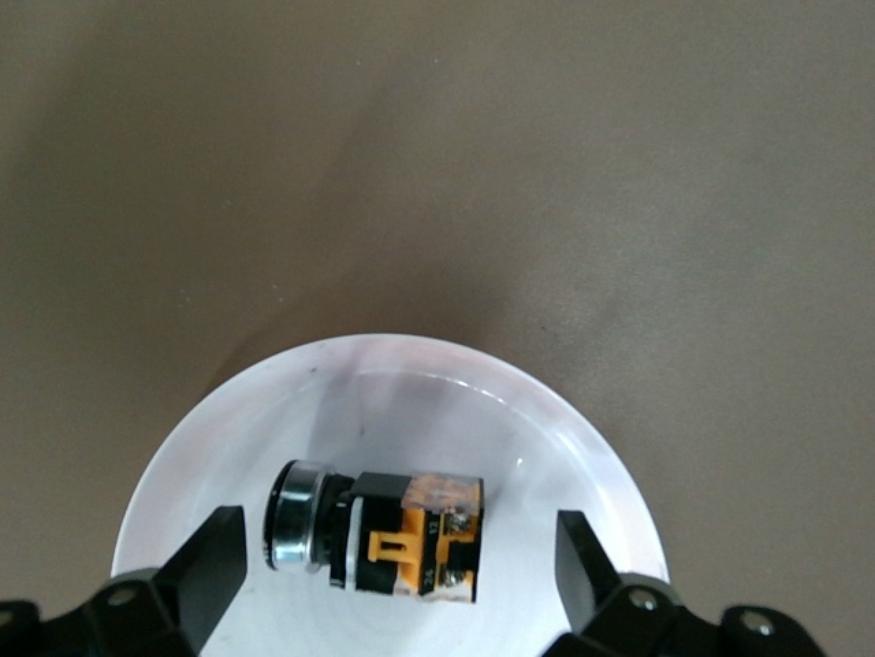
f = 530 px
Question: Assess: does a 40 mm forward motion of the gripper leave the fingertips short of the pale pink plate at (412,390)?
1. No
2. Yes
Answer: 1

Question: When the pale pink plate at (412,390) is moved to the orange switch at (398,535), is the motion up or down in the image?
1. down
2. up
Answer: 1

